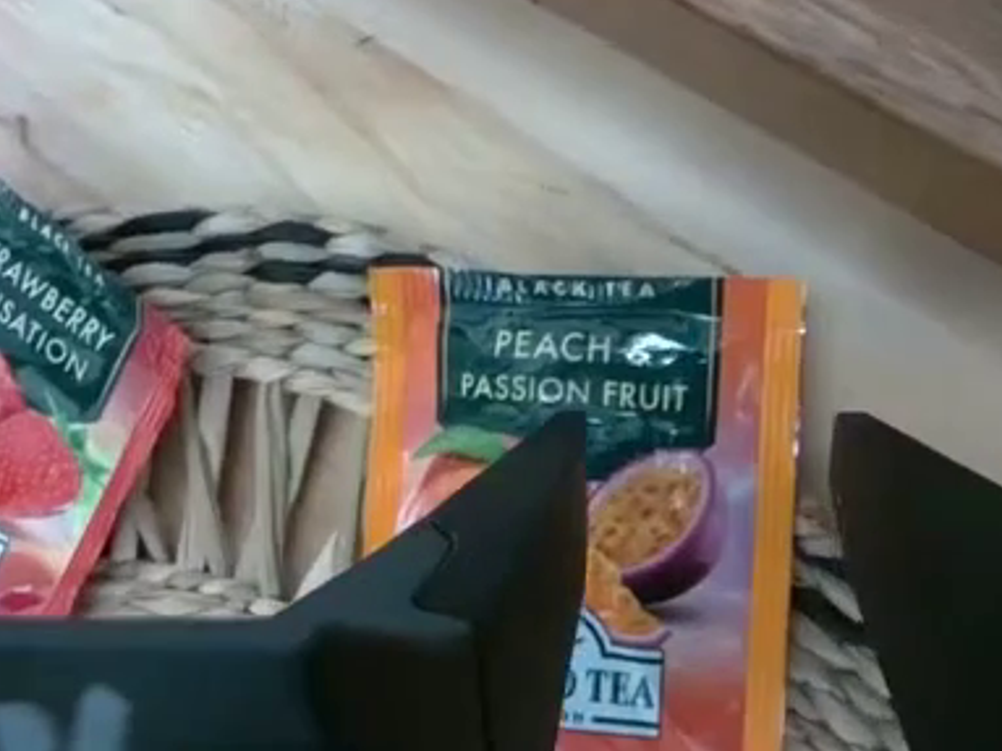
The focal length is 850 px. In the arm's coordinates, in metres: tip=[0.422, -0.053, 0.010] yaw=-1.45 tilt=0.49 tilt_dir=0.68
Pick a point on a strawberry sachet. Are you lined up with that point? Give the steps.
Strawberry sachet: pixel (14, 409)
Spot straight below the gripper: (728, 432)
Offset right in the image ~ -0.123 m
Offset up in the image ~ 0.002 m
Image right, in the arm's axes = (cos(yaw), sin(yaw)) = (cos(-1.45), sin(-1.45)) = (0.121, -0.993)
Image up, in the arm's axes = (-sin(yaw), cos(yaw)) = (0.993, 0.121)
Move = offset right * image right + offset up * image up = -0.123 * (0.121, -0.993) + 0.002 * (0.993, 0.121) = (-0.013, 0.122) m
New position = tip + move = (0.422, -0.053) + (-0.013, 0.122) = (0.409, 0.069) m
Length of the move = sqrt((-0.013)**2 + 0.122**2) = 0.123 m
Lined up (within 0.02 m)? 0.123 >= 0.02, so no
